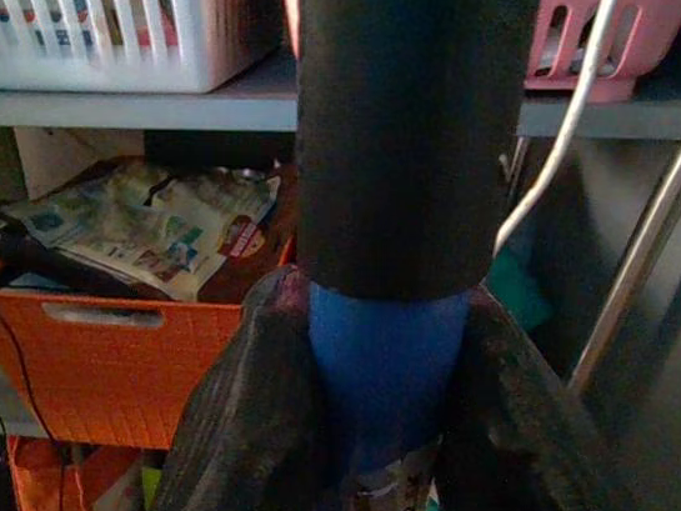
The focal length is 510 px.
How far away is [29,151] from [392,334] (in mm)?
829

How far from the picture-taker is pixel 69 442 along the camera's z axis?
1.848 ft

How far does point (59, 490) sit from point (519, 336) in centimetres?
66.0

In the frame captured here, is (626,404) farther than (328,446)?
Yes

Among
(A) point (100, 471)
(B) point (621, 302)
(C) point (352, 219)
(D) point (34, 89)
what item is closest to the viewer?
(C) point (352, 219)

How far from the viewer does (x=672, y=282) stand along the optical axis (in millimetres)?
422

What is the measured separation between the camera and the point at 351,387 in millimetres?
66

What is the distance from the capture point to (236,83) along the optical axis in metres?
0.373

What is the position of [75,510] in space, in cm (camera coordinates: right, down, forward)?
(-31.5, 30.3, 58.2)

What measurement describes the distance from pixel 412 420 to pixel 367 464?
0.033ft

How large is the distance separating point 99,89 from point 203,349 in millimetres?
209

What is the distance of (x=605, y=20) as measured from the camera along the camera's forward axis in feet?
0.900

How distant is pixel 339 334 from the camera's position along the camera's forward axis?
0.063 m

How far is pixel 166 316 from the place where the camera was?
387mm

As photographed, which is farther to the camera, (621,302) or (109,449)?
(109,449)

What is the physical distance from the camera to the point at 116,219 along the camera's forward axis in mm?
504

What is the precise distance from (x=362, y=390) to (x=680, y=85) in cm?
38.3

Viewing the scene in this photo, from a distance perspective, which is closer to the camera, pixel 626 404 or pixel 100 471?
pixel 626 404

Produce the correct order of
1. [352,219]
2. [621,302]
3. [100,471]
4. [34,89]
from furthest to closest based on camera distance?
[100,471]
[621,302]
[34,89]
[352,219]

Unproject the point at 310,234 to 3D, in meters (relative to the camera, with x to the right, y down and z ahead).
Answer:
(-0.004, -0.003, 0.061)

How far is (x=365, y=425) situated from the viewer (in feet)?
0.225

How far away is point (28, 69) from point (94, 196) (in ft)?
0.700

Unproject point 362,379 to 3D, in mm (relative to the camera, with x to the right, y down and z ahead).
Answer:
(3, 16, 65)
